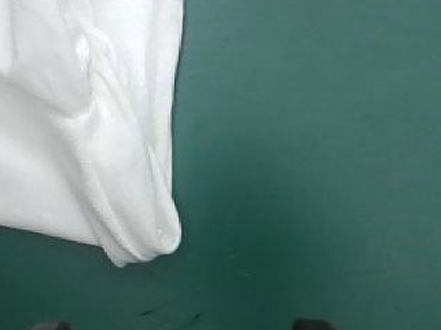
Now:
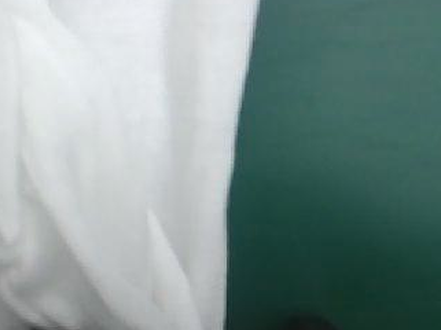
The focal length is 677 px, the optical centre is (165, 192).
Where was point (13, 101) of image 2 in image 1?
[84, 76]
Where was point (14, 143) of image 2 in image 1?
[84, 93]
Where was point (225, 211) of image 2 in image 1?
[171, 123]
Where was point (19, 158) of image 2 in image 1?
[86, 99]
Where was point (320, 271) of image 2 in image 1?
[215, 155]
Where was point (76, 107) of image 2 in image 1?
[109, 79]
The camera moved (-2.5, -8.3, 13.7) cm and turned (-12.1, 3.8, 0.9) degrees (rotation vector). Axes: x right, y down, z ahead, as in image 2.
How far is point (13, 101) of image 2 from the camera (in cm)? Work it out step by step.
Same point in image 1: (84, 76)
Lens distortion: small
With the camera's turn undone = (84, 76) rotated by (12.1, -3.8, -0.9) degrees = (28, -80)
Disparity in y = -80 - 101 = -181 px
Pixels from centre = -80 - 192 = -272 px
Depth = (focal length * move down - pixels from centre * move ahead) / disparity = (677 * (-8.3) - (-272) * 13.7) / (-181) = (-5619.1 - (-3726.4)) / (-181) = -1892.7 / (-181) = 10.5 cm
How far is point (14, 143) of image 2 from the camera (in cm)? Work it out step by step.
Same point in image 1: (84, 93)
Lens distortion: small
With the camera's turn undone = (84, 93) rotated by (12.1, -3.8, -0.9) degrees = (29, -60)
Disparity in y = -60 - 143 = -203 px
Pixels from centre = -60 - 192 = -252 px
Depth = (focal length * move down - pixels from centre * move ahead) / disparity = (677 * (-8.3) - (-252) * 13.7) / (-203) = (-5619.1 - (-3452.4)) / (-203) = -2166.7 / (-203) = 10.7 cm
